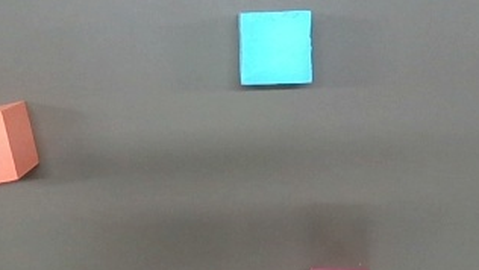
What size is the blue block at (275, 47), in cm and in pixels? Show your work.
Actual size ≈ 5.9 cm
Endpoints: (275, 12), (275, 84)
Apparent size = 84 - 12 = 72 px
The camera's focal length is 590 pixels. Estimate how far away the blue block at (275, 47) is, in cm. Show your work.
Distance = focal length × actual size / apparent size = 590 × 5.9 / 72 = 48.3 cm
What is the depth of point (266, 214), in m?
0.572
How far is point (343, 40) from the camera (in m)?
0.547
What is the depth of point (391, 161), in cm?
56.1
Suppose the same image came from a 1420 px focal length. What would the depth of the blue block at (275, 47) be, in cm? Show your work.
Distance = focal length × actual size / apparent size = 1420 × 5.9 / 72 = 116.4 cm
